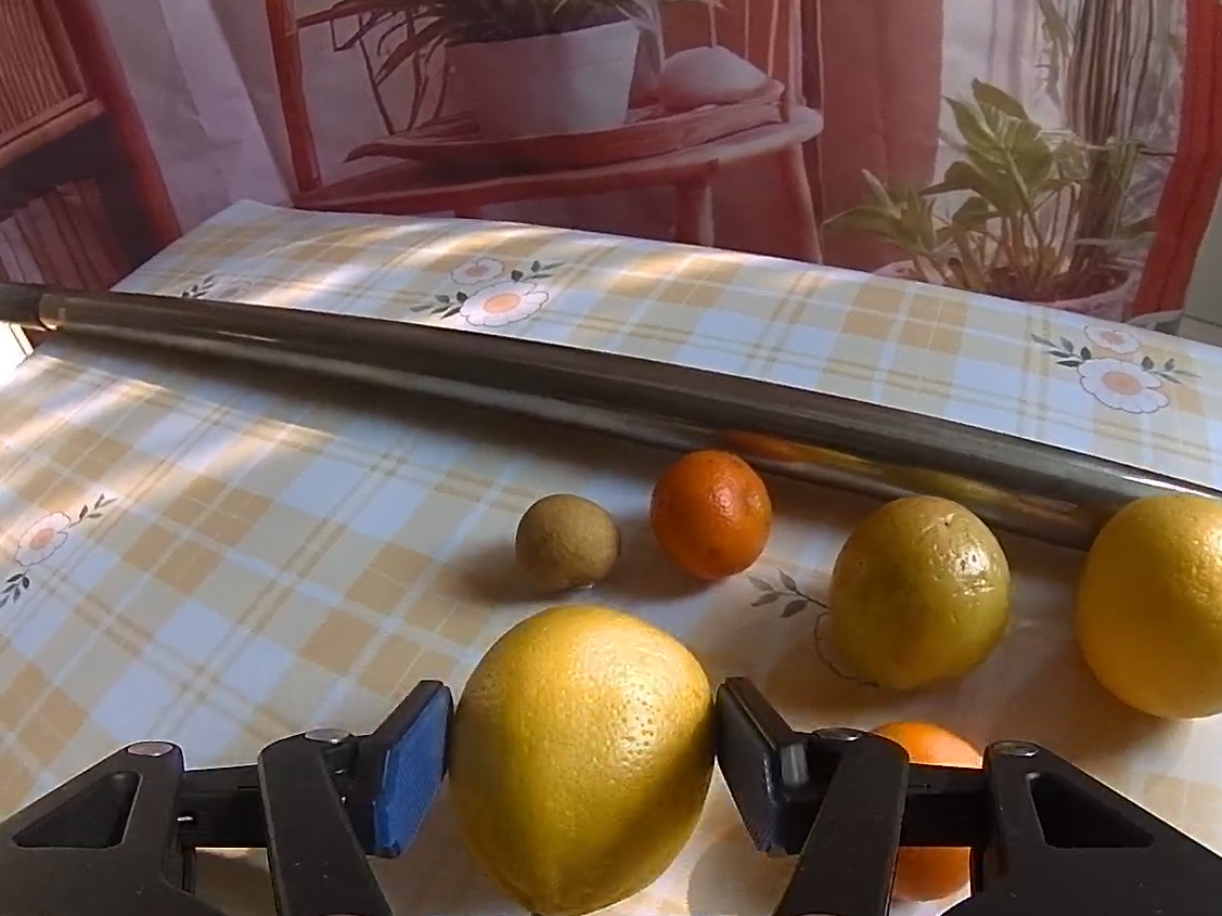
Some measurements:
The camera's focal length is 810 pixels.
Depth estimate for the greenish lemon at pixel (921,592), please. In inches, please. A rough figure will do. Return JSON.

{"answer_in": 7}

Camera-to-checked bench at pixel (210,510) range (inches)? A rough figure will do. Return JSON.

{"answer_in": 11}

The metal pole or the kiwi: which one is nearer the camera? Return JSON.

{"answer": "kiwi"}

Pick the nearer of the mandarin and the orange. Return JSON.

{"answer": "orange"}

